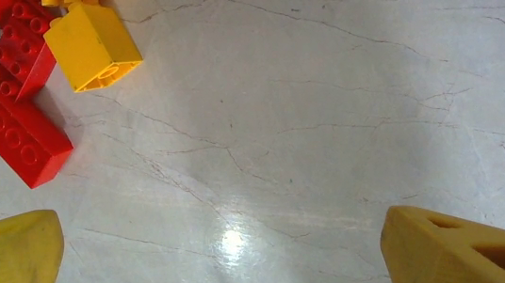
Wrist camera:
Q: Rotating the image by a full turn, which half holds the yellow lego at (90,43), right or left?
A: Left
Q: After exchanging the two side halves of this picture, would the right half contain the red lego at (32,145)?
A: Yes
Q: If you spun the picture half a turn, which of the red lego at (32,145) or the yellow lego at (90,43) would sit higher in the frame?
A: The red lego
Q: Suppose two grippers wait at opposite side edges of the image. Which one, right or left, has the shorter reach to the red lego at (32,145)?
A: Left
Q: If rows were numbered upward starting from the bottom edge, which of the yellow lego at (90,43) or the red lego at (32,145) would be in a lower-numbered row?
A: The red lego
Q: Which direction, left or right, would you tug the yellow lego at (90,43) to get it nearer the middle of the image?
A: Right
